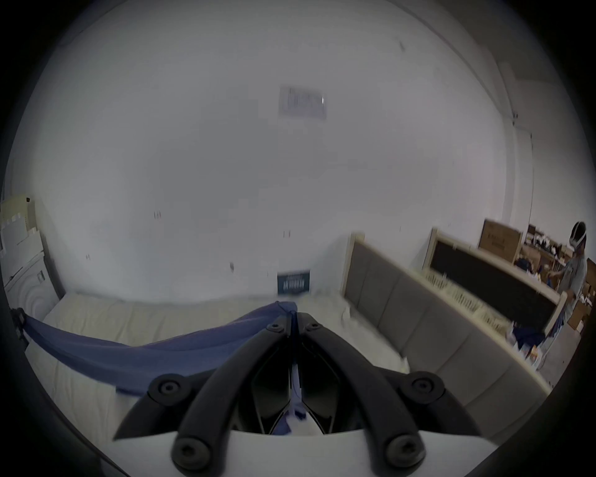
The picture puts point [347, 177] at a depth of 817 mm.
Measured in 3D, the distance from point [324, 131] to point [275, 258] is 650 mm.
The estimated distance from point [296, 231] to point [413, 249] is 917 mm.
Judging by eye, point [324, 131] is 714 mm from the camera.
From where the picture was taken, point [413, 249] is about 1130 mm away.
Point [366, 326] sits 623 mm from the camera.
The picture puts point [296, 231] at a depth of 838 mm.
